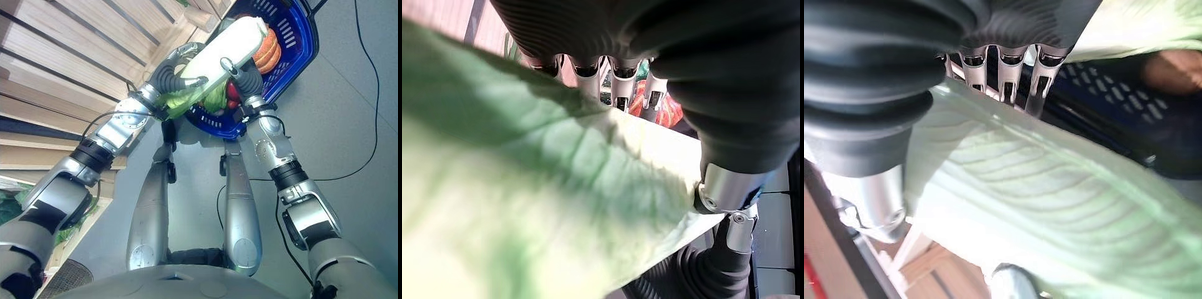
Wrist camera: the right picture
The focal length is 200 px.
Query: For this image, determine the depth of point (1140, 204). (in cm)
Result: Approximately 9.4 cm.
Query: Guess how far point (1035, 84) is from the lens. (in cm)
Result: Approximately 12.8 cm.
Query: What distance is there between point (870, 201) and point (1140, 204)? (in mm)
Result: Approximately 117 mm.
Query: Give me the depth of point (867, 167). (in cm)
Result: Approximately 6.3 cm.
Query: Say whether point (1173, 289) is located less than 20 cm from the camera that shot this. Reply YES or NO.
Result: YES.
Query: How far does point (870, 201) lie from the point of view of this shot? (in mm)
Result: Approximately 74 mm.
